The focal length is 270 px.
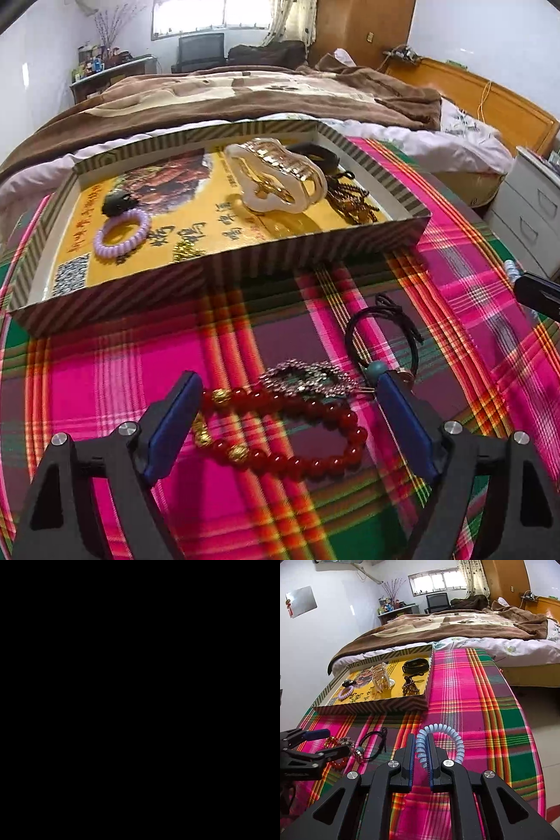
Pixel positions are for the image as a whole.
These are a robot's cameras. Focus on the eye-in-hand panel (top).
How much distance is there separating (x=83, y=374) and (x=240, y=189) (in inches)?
7.84

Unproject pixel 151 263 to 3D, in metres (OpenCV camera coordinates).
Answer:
(-0.092, -0.013, 0.174)

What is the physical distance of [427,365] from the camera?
14.0 cm

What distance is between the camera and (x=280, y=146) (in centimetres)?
19.9

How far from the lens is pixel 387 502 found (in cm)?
8.8

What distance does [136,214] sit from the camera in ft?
0.65

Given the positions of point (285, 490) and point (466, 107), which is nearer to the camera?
point (285, 490)

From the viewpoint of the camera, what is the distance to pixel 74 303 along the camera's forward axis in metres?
0.12

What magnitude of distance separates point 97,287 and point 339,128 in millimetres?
613

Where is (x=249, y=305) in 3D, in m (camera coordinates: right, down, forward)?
(-0.019, 0.016, 0.161)

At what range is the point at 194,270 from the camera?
0.468ft

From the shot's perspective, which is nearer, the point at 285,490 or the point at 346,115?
the point at 285,490

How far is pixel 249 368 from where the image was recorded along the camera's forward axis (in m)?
0.14

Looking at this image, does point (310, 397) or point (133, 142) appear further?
point (133, 142)

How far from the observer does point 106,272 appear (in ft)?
0.55

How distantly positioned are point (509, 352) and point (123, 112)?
996mm

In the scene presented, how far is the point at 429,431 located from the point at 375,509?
0.07m
